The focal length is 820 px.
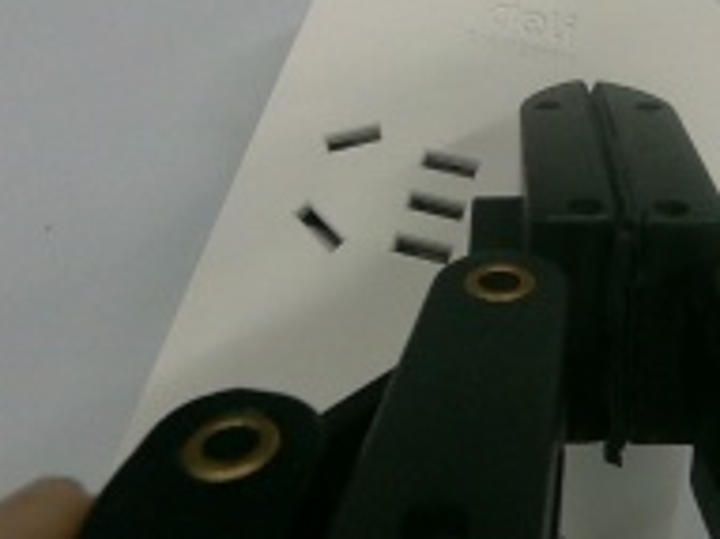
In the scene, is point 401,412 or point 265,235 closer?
point 401,412

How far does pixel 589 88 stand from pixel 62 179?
0.329 feet

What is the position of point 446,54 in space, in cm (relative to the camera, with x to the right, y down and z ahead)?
(1.3, -3.3, 12.3)

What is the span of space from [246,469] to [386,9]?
86 millimetres

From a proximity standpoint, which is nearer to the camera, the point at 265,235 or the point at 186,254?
the point at 265,235

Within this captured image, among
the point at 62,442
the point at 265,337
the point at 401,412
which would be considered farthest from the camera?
the point at 62,442

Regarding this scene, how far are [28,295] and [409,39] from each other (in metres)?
0.081

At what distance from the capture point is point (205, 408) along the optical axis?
0.226 ft

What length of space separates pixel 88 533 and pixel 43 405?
0.096 meters

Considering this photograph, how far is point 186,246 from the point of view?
0.508 ft

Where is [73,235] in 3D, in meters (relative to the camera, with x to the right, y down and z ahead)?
(-0.050, -0.007, 0.160)

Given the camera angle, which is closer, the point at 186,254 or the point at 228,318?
the point at 228,318

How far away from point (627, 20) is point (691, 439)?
6.8 centimetres

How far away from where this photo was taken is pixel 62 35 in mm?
176

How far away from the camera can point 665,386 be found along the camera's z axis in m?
0.082

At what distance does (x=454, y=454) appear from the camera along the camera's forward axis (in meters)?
0.058

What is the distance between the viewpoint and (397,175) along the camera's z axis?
11.7 centimetres

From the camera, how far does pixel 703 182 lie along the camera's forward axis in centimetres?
8.1

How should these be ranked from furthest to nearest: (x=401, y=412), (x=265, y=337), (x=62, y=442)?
(x=62, y=442) > (x=265, y=337) > (x=401, y=412)

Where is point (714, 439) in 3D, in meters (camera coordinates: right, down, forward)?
(0.034, 0.017, 0.076)

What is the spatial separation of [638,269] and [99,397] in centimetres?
10.0

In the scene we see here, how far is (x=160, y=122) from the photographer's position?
0.540 feet

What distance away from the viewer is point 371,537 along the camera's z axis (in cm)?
5.3
